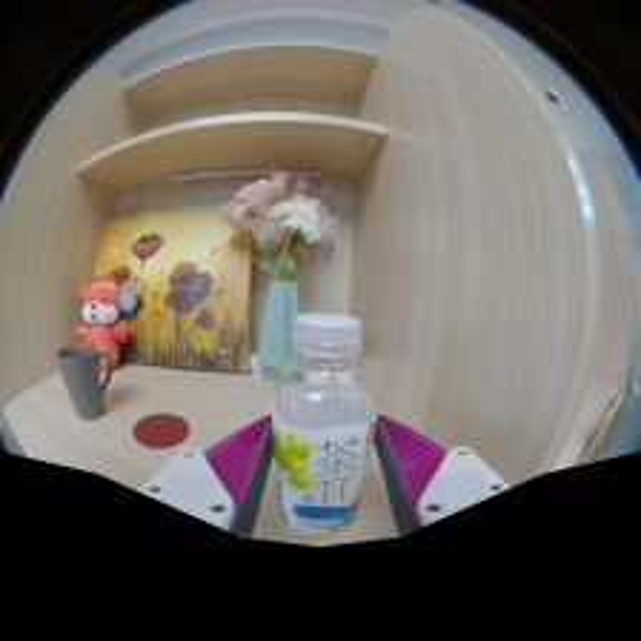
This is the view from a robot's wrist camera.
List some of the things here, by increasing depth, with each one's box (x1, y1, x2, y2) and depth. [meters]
1. dark red round coaster: [134, 415, 189, 449], 0.261 m
2. pink and white flower bouquet: [220, 172, 338, 280], 0.411 m
3. light blue vase: [258, 280, 298, 381], 0.474 m
4. yellow poppy painting: [94, 206, 252, 372], 0.514 m

